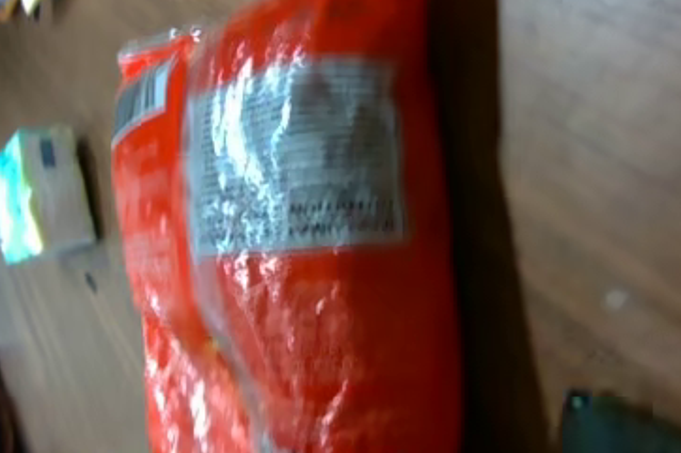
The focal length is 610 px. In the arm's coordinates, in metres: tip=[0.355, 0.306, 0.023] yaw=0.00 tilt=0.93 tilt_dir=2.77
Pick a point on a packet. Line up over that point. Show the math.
Packet: pixel (311, 269)
Where the gripper would land: (309, 406)
Error right in the image ≈ -0.002 m
Error up in the image ≈ 0.021 m
Image right, in the arm's axes = (cos(yaw), sin(yaw)) = (cos(0.00), sin(0.00)) = (1.000, 0.000)
Image up, in the arm's axes = (-sin(yaw), cos(yaw)) = (0.000, 1.000)
Move = error right × image right + error up × image up = -0.002 × (1.000, 0.000) + 0.021 × (0.000, 1.000) = (-0.002, 0.021) m
Target = tip + move = (0.355, 0.306) + (-0.002, 0.021) = (0.353, 0.327) m
Distance to move = √((-0.002)² + 0.021²) = 0.021 m
Already lined up (within 0.02 m)? 0.021 ≥ 0.02, so no
